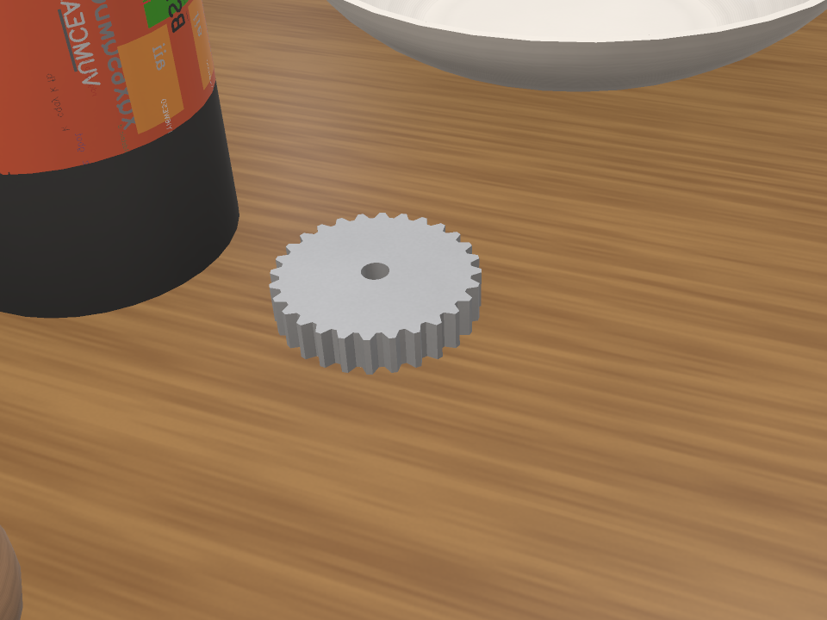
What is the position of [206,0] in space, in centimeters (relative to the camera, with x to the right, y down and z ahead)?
(-8.2, -12.3, 39.3)

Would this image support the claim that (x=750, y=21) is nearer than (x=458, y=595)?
No

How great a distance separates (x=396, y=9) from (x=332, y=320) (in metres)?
0.178

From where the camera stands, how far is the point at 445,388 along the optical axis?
0.213 m

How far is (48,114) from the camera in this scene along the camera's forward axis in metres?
0.206

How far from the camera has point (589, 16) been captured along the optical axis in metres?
0.356

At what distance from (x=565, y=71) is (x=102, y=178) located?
12.9 cm

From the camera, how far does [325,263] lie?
0.234m

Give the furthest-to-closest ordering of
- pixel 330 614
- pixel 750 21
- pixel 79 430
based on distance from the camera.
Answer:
pixel 750 21 → pixel 79 430 → pixel 330 614

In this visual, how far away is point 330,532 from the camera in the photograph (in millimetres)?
184

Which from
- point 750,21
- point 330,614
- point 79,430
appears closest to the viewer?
point 330,614

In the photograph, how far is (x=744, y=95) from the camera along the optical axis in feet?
1.026

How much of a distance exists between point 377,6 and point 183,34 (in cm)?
14.1

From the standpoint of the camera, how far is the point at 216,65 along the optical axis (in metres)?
0.345

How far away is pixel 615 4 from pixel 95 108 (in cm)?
22.1

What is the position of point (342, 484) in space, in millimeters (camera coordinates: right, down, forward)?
(-14, 34, 193)

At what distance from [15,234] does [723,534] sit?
0.535 feet

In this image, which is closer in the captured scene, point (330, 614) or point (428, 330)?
point (330, 614)

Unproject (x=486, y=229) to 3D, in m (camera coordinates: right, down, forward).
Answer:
(0.019, -0.021, 0.260)

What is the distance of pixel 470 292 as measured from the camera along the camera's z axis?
0.738 ft

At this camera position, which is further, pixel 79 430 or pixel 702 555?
pixel 79 430

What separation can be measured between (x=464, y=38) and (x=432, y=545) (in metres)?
0.146

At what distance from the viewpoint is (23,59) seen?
0.198 metres
